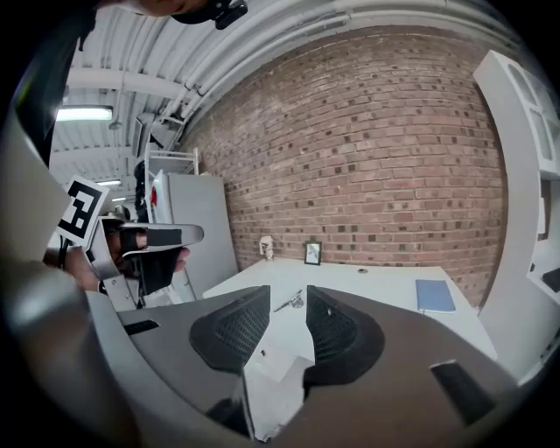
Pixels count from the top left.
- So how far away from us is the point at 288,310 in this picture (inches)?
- 18.3 inches.
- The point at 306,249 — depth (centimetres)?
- 86.0 centimetres.
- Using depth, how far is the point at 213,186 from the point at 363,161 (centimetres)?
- 112.0 centimetres.
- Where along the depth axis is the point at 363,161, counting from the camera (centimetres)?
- 62.3 centimetres.
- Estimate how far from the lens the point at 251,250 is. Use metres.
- 1.178 metres.
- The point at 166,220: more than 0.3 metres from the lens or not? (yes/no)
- Yes.
